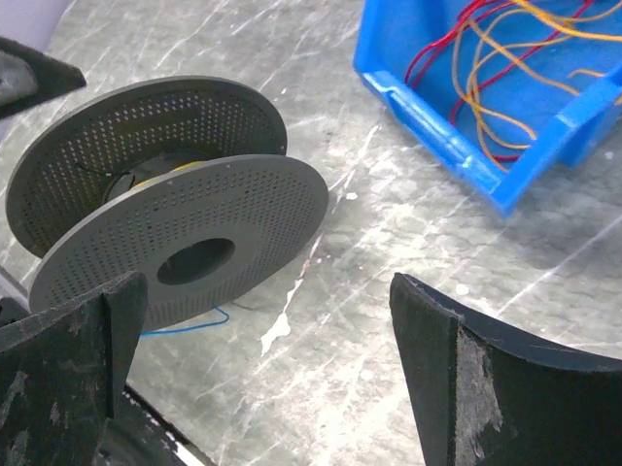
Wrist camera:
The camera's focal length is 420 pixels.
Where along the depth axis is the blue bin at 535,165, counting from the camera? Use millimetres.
225 mm
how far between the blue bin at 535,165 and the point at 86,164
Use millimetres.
255 mm
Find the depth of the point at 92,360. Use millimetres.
103 mm
